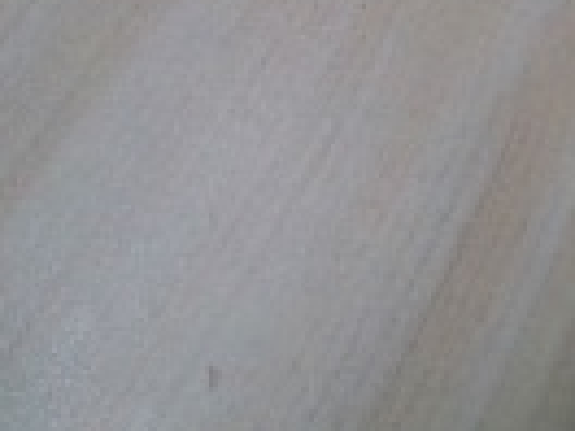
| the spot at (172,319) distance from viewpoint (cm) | 10.3 |
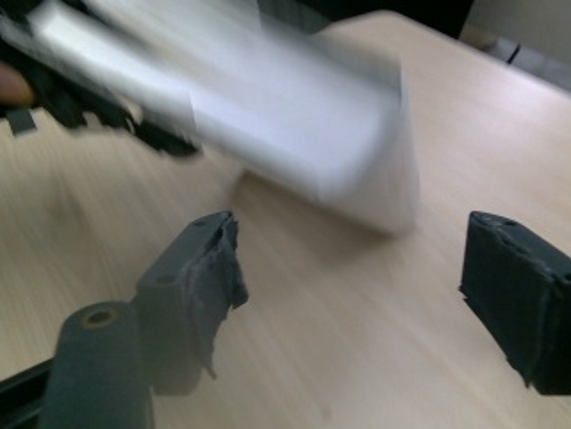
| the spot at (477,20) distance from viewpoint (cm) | 155.1 |
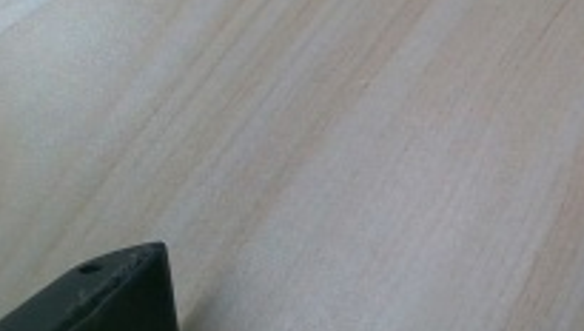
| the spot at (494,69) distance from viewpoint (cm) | 12.2 |
